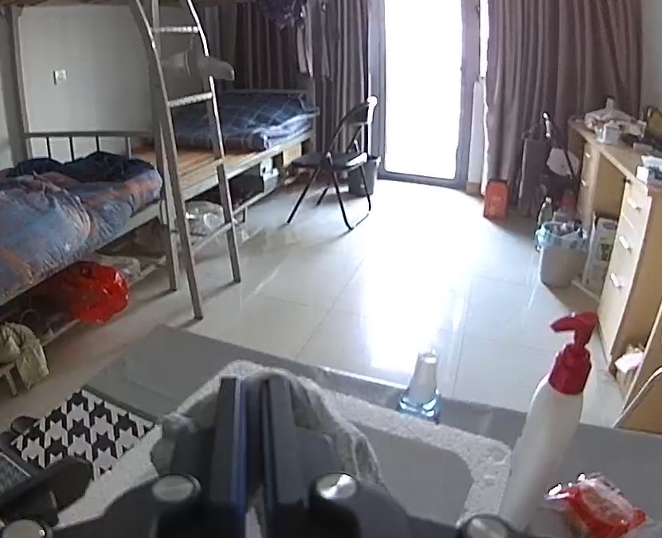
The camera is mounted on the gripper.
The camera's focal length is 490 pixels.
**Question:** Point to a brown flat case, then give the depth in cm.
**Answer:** not in frame

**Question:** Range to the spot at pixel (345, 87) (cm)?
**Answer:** 353 cm

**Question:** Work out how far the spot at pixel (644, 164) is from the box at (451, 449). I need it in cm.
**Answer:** 178 cm

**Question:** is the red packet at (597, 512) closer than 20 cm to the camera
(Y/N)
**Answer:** N

